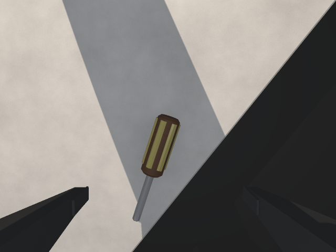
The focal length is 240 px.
(1) Is the spot at pixel (46,83) out past 0.6 m from the camera? Return a boolean.
Solution: false
(2) How far is it from the spot at pixel (288,123) over to the screwdriver at (157,155) (m)?
Solution: 1.084
(3) Estimate depth: the spot at pixel (184,33). Use m.
Solution: 0.270
(4) The screwdriver at (157,155): less than 0.5 m from camera? Return a boolean.
Solution: true
(5) Give me the range from the camera to the spot at pixel (285,237). Use m.
Solution: 0.108
(6) Determine whether the spot at pixel (203,43) or the spot at pixel (288,123) is closer to the camera.
Solution: spot at pixel (203,43)
(7) Camera-to-spot at pixel (230,249) range (m)?
Solution: 1.262
(8) How far away from the viewer does the spot at pixel (313,2) sit (m)?
Solution: 0.261
